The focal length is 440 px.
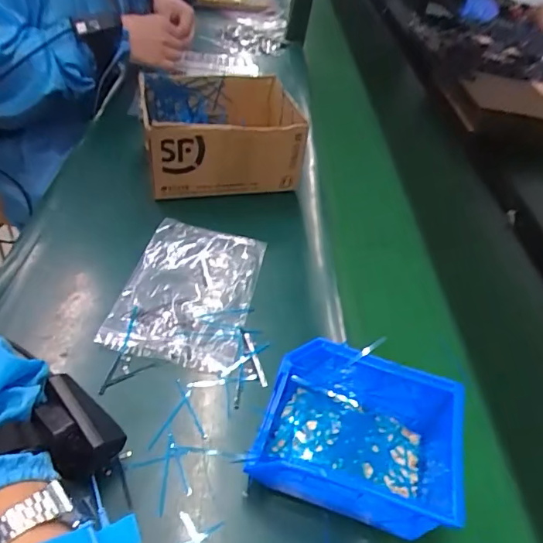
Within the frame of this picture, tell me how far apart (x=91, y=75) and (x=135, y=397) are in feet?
1.789

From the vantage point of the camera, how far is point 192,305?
17.84 inches

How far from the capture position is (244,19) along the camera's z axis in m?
1.217

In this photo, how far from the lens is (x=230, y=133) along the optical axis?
0.540 metres

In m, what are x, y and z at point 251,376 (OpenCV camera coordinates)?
(-0.018, 0.097, 0.407)

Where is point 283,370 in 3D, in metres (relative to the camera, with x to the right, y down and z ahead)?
(0.010, 0.084, 0.374)

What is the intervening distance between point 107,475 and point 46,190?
25.31 inches

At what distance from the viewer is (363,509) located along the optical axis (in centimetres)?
30.7

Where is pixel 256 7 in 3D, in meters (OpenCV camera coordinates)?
(-0.042, -0.744, 1.243)

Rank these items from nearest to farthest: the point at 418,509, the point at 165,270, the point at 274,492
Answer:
the point at 418,509 → the point at 274,492 → the point at 165,270

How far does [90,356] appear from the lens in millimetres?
401

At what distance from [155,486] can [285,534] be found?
4.02 inches

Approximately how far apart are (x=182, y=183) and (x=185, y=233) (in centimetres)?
7.3

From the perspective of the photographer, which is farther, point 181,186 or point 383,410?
point 181,186

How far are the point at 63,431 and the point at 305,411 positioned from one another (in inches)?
7.22

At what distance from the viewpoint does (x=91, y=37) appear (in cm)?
69.8

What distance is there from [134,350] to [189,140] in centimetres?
26.1

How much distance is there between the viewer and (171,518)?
12.53 inches

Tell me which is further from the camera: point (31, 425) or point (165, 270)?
point (165, 270)

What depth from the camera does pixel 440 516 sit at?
0.269 m

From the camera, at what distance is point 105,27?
0.670m

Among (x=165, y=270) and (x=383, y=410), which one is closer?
(x=383, y=410)

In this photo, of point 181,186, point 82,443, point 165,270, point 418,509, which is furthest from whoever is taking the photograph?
point 181,186
